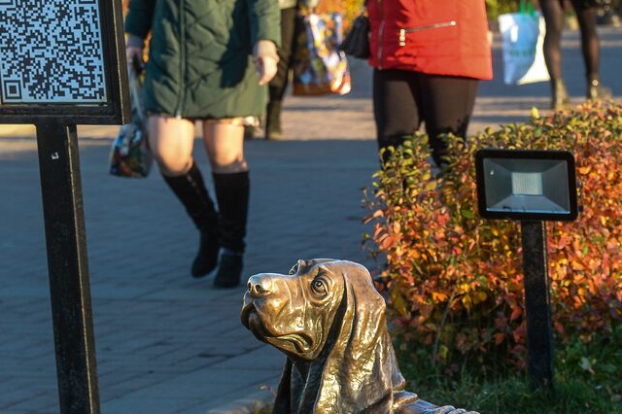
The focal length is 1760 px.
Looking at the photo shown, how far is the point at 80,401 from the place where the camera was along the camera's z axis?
460 centimetres

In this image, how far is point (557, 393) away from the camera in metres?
5.29

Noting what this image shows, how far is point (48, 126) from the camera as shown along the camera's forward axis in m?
4.63

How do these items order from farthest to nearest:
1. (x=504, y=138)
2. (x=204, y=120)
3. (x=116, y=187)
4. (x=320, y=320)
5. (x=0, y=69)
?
(x=116, y=187) → (x=204, y=120) → (x=504, y=138) → (x=0, y=69) → (x=320, y=320)

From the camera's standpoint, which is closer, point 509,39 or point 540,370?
point 540,370

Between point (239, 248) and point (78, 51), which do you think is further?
point (239, 248)

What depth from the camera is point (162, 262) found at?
341 inches

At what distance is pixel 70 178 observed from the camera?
460 cm

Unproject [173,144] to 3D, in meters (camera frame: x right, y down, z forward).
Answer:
(-0.58, -0.27, 7.50)

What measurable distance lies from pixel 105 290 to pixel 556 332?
282 cm

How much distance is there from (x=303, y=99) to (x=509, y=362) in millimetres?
9036

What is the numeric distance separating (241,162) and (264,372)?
1.55 metres

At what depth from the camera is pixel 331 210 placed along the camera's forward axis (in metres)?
9.45

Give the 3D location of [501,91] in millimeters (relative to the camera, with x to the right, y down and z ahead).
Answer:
(1514, -913, 13942)

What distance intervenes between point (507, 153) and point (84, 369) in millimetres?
1309

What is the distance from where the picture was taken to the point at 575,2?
40.7ft

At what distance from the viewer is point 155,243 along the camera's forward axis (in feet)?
30.1

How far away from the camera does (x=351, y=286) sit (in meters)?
3.95

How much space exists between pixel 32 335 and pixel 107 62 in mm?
3012

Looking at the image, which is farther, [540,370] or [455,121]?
[455,121]

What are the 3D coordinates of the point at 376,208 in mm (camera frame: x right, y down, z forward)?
(229, 5, 6155)

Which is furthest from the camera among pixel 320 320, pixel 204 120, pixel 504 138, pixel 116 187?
pixel 116 187

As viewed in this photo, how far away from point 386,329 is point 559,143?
238 cm
